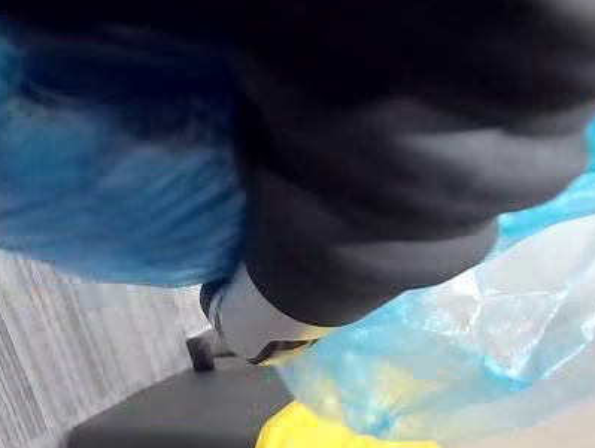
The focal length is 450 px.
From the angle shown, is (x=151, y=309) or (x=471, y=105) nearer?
(x=471, y=105)

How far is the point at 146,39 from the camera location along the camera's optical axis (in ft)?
0.30

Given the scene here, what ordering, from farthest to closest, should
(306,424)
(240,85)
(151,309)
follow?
(151,309) → (306,424) → (240,85)

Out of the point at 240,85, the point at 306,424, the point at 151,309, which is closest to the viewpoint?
the point at 240,85

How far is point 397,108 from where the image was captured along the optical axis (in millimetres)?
71

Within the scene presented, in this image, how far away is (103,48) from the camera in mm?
92

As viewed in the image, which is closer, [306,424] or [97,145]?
[97,145]

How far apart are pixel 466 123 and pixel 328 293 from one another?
0.05 m

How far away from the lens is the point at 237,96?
9.3 centimetres

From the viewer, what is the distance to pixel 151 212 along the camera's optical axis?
0.13 metres

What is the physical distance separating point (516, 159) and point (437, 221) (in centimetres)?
1.7

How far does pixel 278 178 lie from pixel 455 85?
3.7cm

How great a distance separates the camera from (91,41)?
3.47 inches

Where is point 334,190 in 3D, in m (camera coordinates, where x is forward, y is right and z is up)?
(0.085, 0.007, 0.006)

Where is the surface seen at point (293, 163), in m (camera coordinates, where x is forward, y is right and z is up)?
(0.086, -0.001, 0.011)

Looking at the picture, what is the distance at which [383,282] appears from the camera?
101mm

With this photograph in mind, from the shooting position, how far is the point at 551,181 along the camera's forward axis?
0.08 meters

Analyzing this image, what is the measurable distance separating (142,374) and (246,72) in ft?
2.39

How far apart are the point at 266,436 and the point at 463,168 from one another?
0.33 meters

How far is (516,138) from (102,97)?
0.09 metres

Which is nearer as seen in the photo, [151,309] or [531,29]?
[531,29]

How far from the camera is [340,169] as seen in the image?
80mm

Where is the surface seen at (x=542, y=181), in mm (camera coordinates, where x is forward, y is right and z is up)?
(75, 38, 6)
